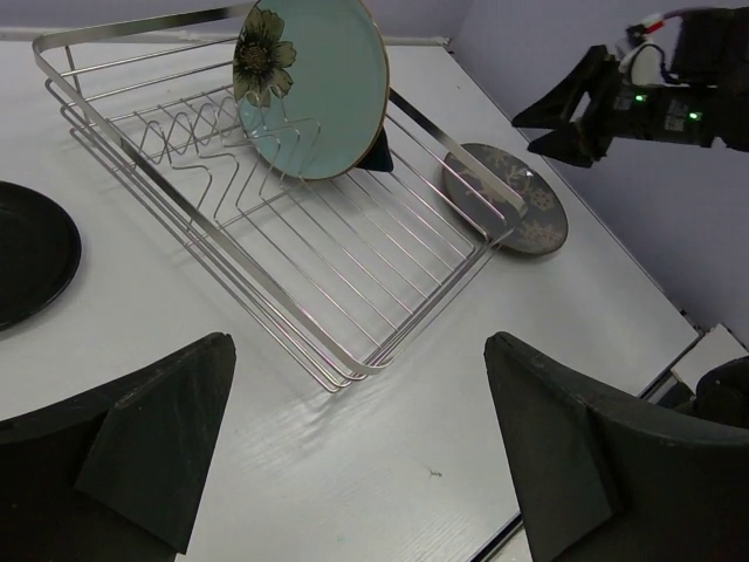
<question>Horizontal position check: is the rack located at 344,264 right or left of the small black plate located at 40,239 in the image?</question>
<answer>right</answer>
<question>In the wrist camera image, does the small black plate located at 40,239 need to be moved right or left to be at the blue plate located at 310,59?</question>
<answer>right</answer>
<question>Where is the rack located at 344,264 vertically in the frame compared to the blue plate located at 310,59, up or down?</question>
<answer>down</answer>
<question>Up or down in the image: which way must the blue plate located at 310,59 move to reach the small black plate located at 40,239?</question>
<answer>down</answer>
